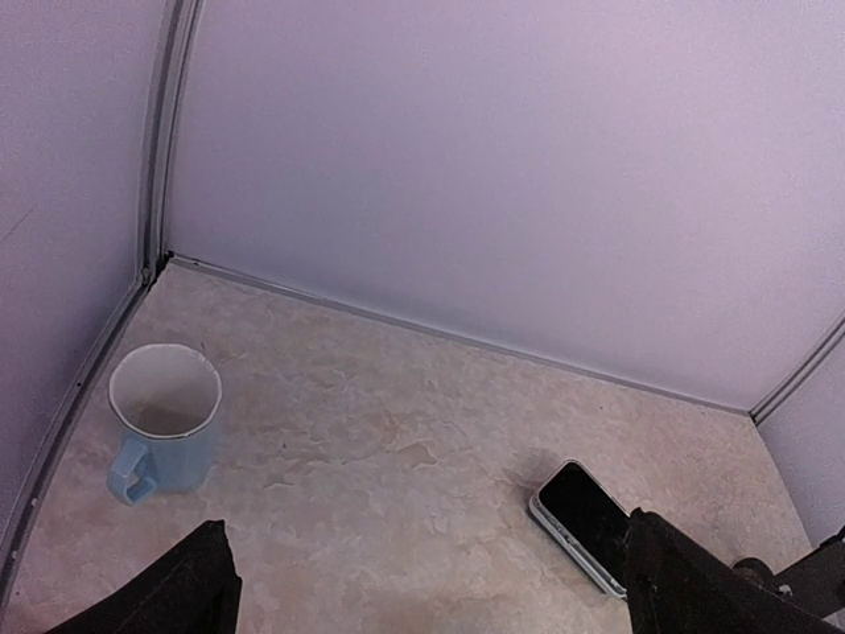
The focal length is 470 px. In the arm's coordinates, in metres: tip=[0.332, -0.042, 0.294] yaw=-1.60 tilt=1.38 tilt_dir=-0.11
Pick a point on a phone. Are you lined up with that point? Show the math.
Phone: pixel (576, 511)
Spot straight below the gripper: below the image
Gap right in the image ≈ 0.264 m
Gap up in the image ≈ 0.174 m
Image right, in the arm's axes = (cos(yaw), sin(yaw)) = (cos(-1.60), sin(-1.60)) = (-0.029, -1.000)
Image up, in the arm's axes = (-sin(yaw), cos(yaw)) = (1.000, -0.029)
Move = gap right × image right + gap up × image up = 0.264 × (-0.029, -1.000) + 0.174 × (1.000, -0.029) = (0.166, -0.269) m
New position = tip + move = (0.332, -0.042) + (0.166, -0.269) = (0.498, -0.311) m
Length of the move = √(0.166² + (-0.269)²) = 0.316 m
Lined up (within 0.02 m)? 0.316 ≥ 0.02, so no
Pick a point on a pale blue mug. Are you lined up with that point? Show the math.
Pale blue mug: pixel (165, 388)
Spot straight below the gripper: below the image
Gap right in the image ≈ -0.134 m
Gap up in the image ≈ 0.182 m
Image right, in the arm's axes = (cos(yaw), sin(yaw)) = (cos(-1.60), sin(-1.60)) = (-0.029, -1.000)
Image up, in the arm's axes = (-sin(yaw), cos(yaw)) = (1.000, -0.029)
Move = gap right × image right + gap up × image up = -0.134 × (-0.029, -1.000) + 0.182 × (1.000, -0.029) = (0.186, 0.129) m
New position = tip + move = (0.332, -0.042) + (0.186, 0.129) = (0.518, 0.087) m
Length of the move = √(0.186² + 0.129²) = 0.226 m
Lined up (within 0.02 m)? 0.226 ≥ 0.02, so no
